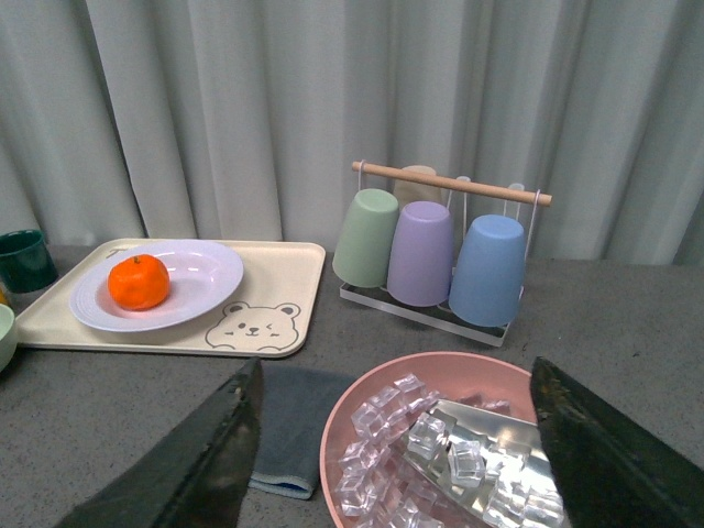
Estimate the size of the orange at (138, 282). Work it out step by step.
True size ≈ 7.2 cm
Opposite edges: (130, 257), (147, 308)
Apparent size = sqrt((147 - 130)^2 + (308 - 257)^2) = 54 px
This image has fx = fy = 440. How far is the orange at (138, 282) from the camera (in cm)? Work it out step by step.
Depth = focal length * true size / apparent size = 440 * 7.2 / 54 = 58.7 cm
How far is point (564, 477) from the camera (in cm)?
8.6
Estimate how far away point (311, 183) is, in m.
0.69
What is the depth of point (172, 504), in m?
0.06
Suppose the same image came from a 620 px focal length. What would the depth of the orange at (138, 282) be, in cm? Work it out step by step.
Depth = focal length * true size / apparent size = 620 * 7.2 / 54 = 82.7 cm
